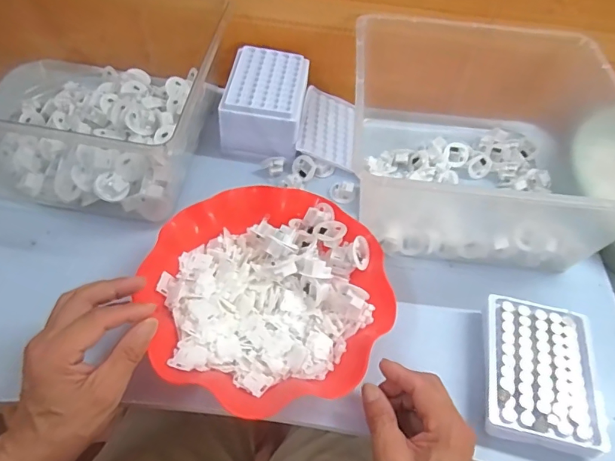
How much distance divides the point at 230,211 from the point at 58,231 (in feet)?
0.645

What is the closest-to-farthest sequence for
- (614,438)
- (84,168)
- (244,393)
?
(244,393) → (614,438) → (84,168)

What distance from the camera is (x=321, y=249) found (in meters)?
0.456

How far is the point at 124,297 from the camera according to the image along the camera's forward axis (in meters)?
0.374

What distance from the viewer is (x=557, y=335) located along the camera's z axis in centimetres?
42.8

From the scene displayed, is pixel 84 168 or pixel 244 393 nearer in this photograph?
pixel 244 393

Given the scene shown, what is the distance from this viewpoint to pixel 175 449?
49.8 centimetres

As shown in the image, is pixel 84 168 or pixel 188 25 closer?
pixel 84 168

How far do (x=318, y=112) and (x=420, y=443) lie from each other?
0.427 meters

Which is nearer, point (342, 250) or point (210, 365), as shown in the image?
point (210, 365)

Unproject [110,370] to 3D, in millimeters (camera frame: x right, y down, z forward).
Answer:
(-145, 103, 330)

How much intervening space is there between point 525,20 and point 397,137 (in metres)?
0.211

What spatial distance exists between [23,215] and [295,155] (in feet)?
1.039

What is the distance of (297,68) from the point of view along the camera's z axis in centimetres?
58.8

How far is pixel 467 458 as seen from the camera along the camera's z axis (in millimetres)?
331

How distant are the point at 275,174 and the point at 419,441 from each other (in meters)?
0.351

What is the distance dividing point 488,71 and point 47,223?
58.6cm

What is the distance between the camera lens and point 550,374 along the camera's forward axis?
40.3 cm

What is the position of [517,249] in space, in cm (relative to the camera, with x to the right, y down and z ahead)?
(23.0, 2.1, 49.1)

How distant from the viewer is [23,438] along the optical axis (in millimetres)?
310

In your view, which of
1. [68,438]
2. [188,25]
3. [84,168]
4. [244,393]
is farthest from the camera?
[188,25]

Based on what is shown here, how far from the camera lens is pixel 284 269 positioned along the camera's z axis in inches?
16.55

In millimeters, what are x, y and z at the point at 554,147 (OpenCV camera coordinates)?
(333, -112, 606)
